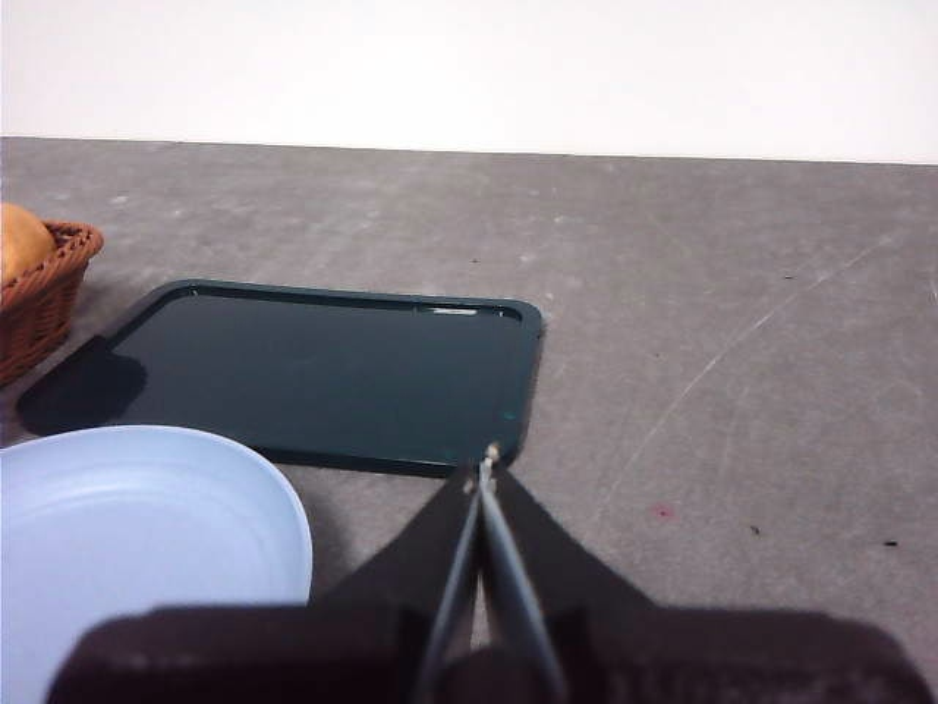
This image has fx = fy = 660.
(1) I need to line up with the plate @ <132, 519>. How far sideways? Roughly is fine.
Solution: Left 153 mm.
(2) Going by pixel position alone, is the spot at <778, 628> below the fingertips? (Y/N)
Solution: Y.
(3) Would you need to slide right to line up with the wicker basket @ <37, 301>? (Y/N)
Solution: N.
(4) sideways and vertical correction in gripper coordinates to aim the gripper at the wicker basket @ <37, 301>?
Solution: Left 242 mm; down 34 mm.
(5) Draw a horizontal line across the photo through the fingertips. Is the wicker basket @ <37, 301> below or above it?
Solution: Above.
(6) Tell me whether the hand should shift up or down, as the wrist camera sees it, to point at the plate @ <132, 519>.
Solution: Down.
